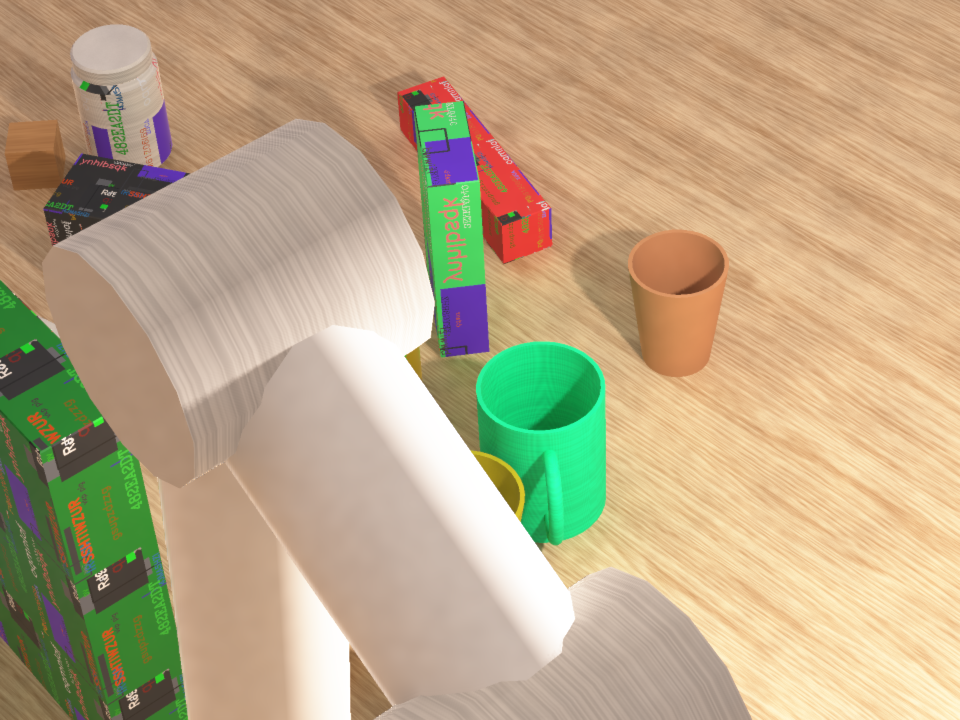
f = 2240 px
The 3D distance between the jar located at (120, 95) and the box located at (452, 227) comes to 34 cm.
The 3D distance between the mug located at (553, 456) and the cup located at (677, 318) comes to 18 cm.
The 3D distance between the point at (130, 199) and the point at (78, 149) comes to 19 cm.
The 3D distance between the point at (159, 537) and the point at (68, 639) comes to 21 cm.
